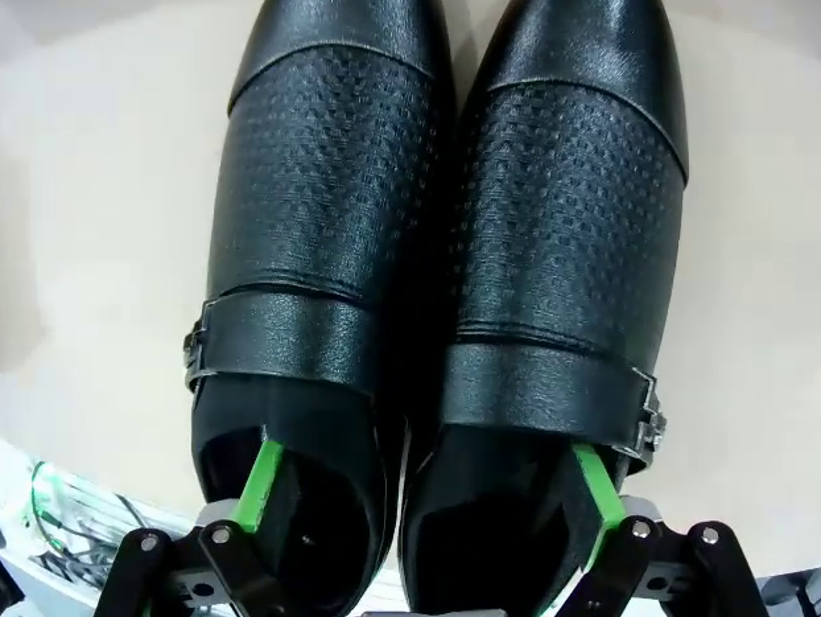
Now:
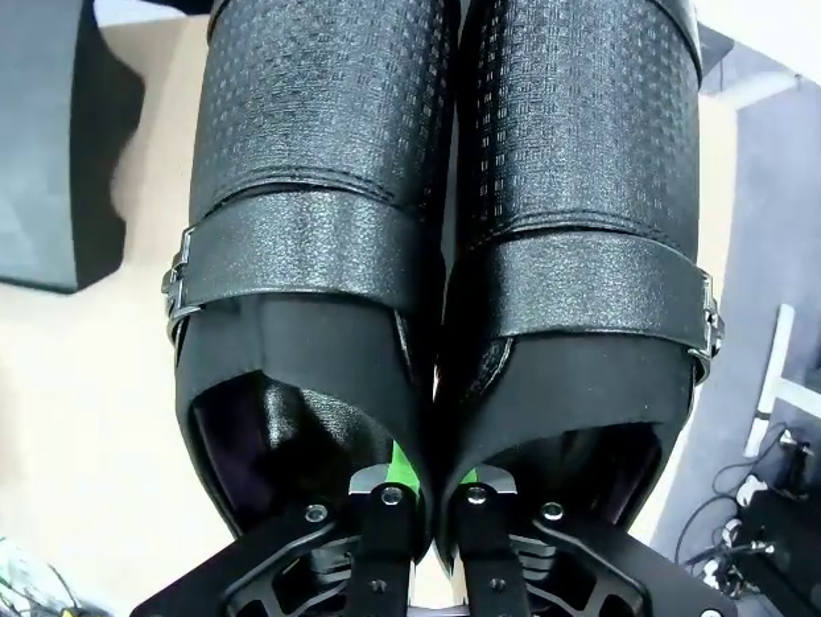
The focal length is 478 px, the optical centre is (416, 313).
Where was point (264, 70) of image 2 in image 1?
moved
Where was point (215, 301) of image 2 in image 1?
moved
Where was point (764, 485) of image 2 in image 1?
out of view
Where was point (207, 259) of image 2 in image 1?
moved
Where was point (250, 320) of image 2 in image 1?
moved
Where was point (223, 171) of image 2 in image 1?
moved
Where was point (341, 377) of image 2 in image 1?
moved
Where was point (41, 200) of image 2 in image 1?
out of view
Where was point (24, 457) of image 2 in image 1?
[35, 299]
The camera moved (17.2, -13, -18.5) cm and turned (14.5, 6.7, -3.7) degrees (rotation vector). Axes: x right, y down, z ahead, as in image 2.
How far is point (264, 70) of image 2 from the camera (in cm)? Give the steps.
Match in image 1: it moved, so can't triangulate
Depth by eye ≈ 11.2 cm
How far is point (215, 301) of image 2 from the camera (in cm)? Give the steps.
Match in image 1: it moved, so can't triangulate
Depth by eye ≈ 10.8 cm
